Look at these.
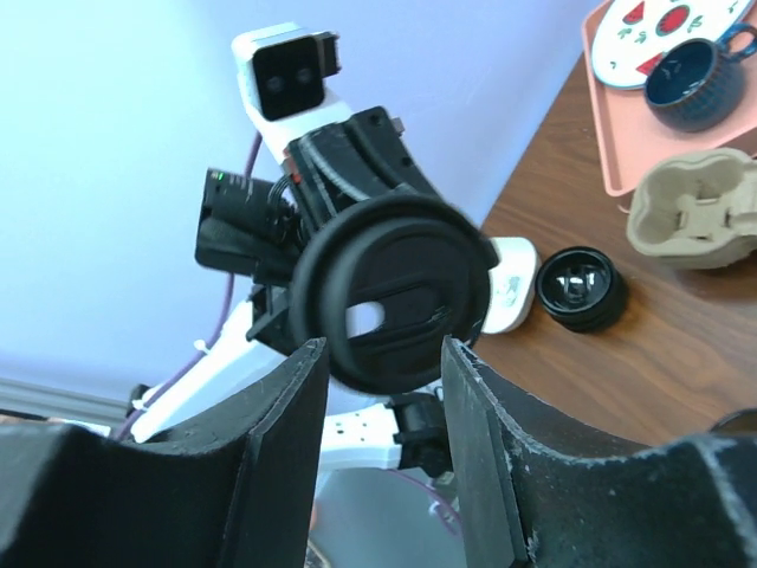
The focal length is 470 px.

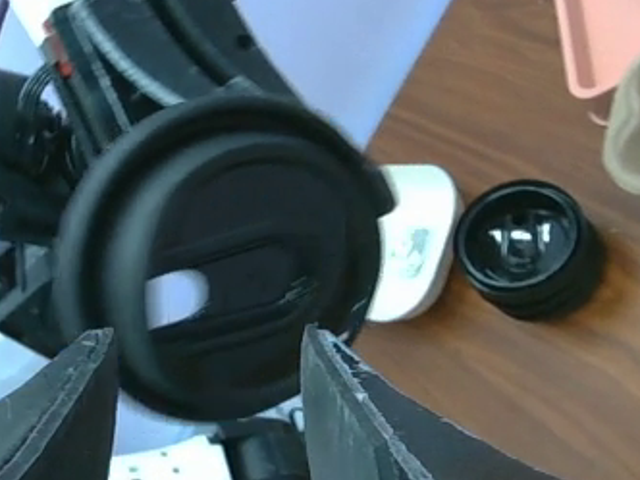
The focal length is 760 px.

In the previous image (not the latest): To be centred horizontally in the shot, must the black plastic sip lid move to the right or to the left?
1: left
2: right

1

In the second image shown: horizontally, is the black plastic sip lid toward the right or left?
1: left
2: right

2

